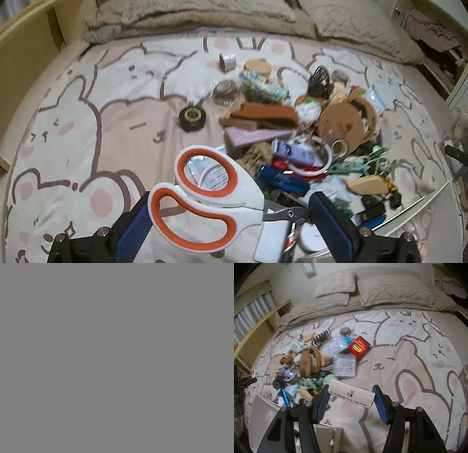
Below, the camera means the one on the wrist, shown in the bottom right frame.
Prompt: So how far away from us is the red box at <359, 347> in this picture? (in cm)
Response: 31.8 centimetres

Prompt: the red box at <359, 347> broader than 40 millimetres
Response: yes

